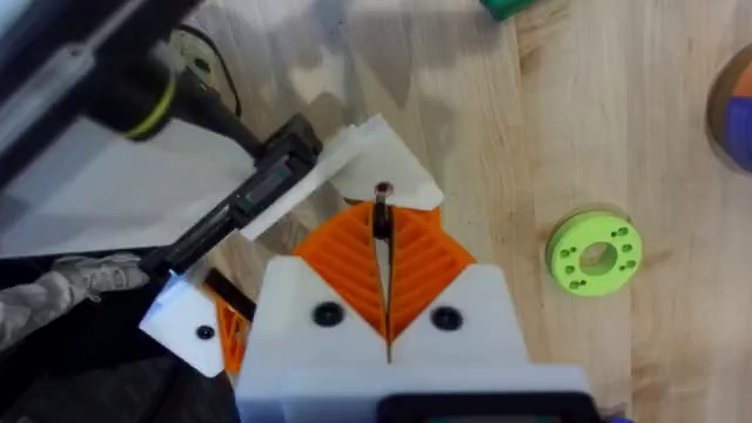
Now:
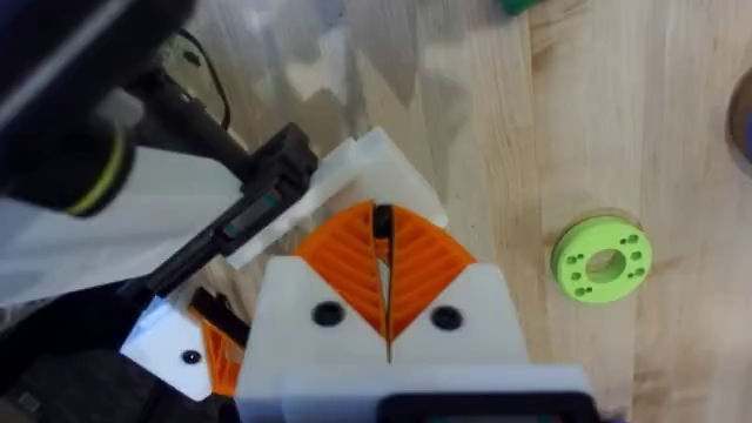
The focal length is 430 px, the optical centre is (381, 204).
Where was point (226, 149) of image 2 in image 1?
[239, 132]
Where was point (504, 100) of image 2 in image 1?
[495, 100]
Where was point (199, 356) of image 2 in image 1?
[212, 331]
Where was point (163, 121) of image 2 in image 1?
[185, 105]
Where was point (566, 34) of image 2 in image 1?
[551, 38]
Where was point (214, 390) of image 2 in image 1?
[225, 368]
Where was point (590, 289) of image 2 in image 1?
[584, 282]
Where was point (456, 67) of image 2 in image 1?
[449, 70]
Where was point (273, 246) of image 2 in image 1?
[277, 244]
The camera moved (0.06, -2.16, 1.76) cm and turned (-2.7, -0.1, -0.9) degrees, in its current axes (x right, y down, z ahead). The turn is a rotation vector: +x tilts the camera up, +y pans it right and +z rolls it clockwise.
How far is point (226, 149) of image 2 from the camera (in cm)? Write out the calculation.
Match in image 1: (239, 132)
Lens distortion: small
Without the rotation = (239, 132) rotated by (2.7, 0.1, 0.9) degrees = (240, 109)
Shift in y = 109 - 149 = -40 px
Pixels from centre = 109 - 204 = -95 px
Depth = (focal length · move down - pixels from centre · move ahead) / shift = (430 · (-2.16) - (-95) · 1.76) / (-40) = (-928.8 - (-167.2)) / (-40) = -761.6 / (-40) = 19.0 cm
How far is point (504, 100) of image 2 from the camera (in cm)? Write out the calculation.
Match in image 1: (495, 100)
Lens distortion: small
Without the rotation = (495, 100) rotated by (2.7, 0.1, 0.9) degrees = (499, 80)
Shift in y = 80 - 100 = -20 px
Pixels from centre = 80 - 204 = -124 px
Depth = (focal length · move down - pixels from centre · move ahead) / shift = (430 · (-2.16) - (-124) · 1.76) / (-20) = (-928.8 - (-218.24)) / (-20) = -710.56 / (-20) = 35.5 cm
